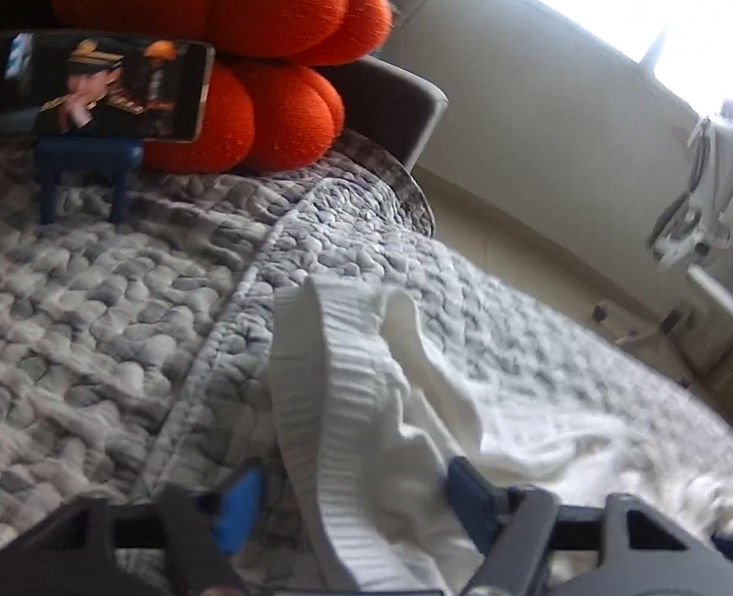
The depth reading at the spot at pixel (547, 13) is 163.6 cm.
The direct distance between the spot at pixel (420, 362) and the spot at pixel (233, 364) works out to 8.6 cm.
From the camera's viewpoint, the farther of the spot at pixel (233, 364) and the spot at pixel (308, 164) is the spot at pixel (308, 164).
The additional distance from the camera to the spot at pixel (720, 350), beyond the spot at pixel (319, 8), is 146.1 cm.
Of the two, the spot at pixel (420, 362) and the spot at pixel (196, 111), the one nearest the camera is the spot at pixel (420, 362).
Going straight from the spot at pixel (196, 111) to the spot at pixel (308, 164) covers 16.8 cm.
